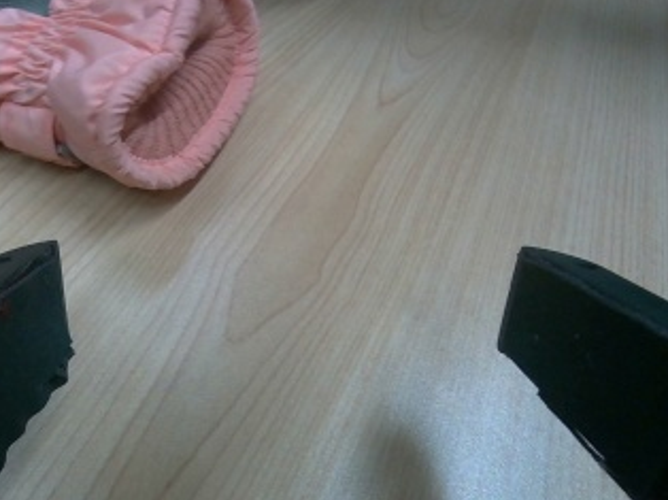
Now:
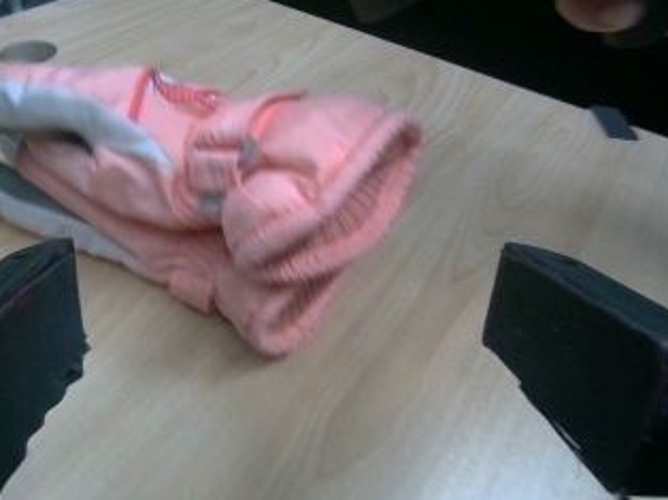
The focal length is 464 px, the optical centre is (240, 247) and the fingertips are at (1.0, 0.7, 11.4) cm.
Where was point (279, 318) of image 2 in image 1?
[153, 145]
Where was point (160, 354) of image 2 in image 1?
[14, 222]
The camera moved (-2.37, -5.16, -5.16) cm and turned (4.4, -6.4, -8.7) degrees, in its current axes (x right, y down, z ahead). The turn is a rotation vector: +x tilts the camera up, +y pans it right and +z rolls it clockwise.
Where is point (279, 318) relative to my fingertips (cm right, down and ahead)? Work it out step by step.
In image 1: (153, 145)
Lens distortion: small
With the camera's turn undone = (153, 145) rotated by (-4.4, 6.4, 8.7) degrees = (220, 175)
Disparity in y = 175 - 318 = -143 px
Pixels from centre = 175 - 247 = -72 px
Depth = (focal length * move down - pixels from centre * move ahead) / disparity = (464 * (-5.16) - (-72) * (-5.16)) / (-143) = (-2394.24 - 371.52) / (-143) = -2765.76 / (-143) = 19.3 cm
Right of the camera = (x - centre x) * depth / focal length = (279 - 240) * 19.3 / 464 = 1.6 cm
Down from the camera = (y - centre y) * depth / focal length = (318 - 247) * 19.3 / 464 = 3.0 cm
Offset = (right, down, depth) - fingertips = (1.6, 3.0, 19.3) - (1.0, 0.7, 11.4) = (0.6, 2.3, 7.9) cm
Would the fingertips close on that exact spot? no
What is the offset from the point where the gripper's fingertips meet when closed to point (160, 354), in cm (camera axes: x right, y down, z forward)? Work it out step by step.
In image 1: (14, 222)
Lens distortion: small
With the camera's turn undone = (14, 222) rotated by (-4.4, 6.4, 8.7) degrees = (79, 229)
Disparity in y = 229 - 354 = -125 px
Pixels from centre = 229 - 247 = -18 px
Depth = (focal length * move down - pixels from centre * move ahead) / disparity = (464 * (-5.16) - (-18) * (-5.16)) / (-125) = (-2394.24 - 92.88) / (-125) = -2487.12 / (-125) = 19.9 cm
Right of the camera = (x - centre x) * depth / focal length = (160 - 240) * 19.9 / 464 = -3.4 cm
Down from the camera = (y - centre y) * depth / focal length = (354 - 247) * 19.9 / 464 = 4.6 cm
Offset = (right, down, depth) - fingertips = (-3.4, 4.6, 19.9) - (1.0, 0.7, 11.4) = (-4.4, 3.9, 8.5) cm
Would the fingertips close on that exact spot? no
